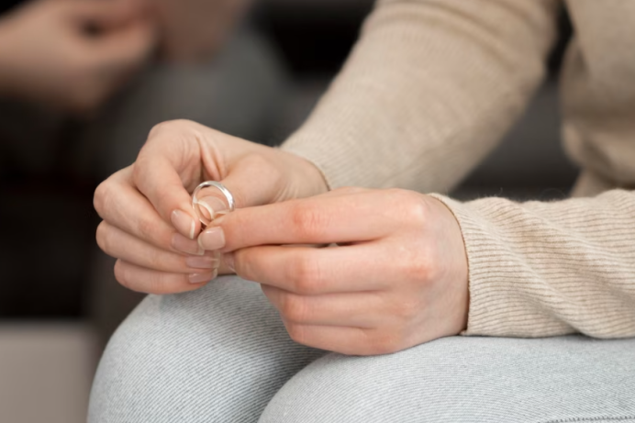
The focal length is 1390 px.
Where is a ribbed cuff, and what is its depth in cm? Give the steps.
Pixel: (499, 276)
Opposite edges: (469, 203), (524, 336)
Span in the image = √((524 − 469)² + (336 − 203)²) = 144 px
True span ≈ 6.7 cm
Depth = focal length × true span ÷ span in the image = 1390 × 6.7 ÷ 144 = 64.7 cm
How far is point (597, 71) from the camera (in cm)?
76.5
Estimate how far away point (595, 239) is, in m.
0.658
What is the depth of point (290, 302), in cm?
61.7
